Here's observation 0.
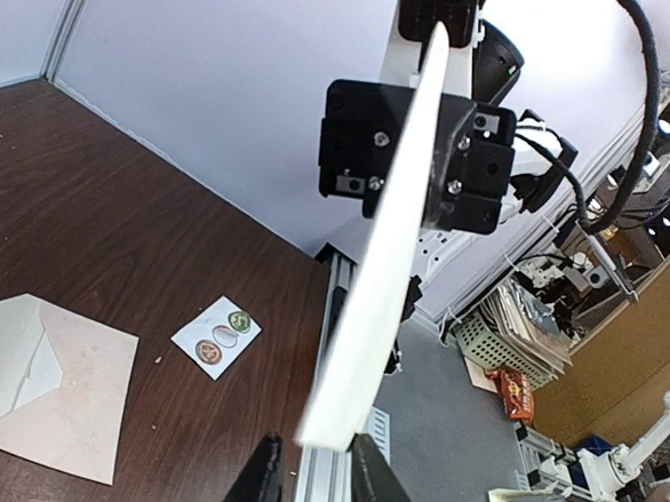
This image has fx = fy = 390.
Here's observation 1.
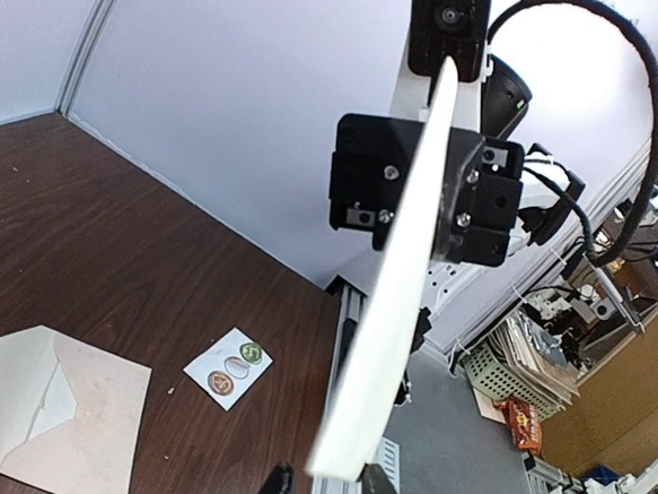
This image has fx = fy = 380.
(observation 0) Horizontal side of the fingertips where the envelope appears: left
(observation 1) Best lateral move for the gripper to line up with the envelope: left.
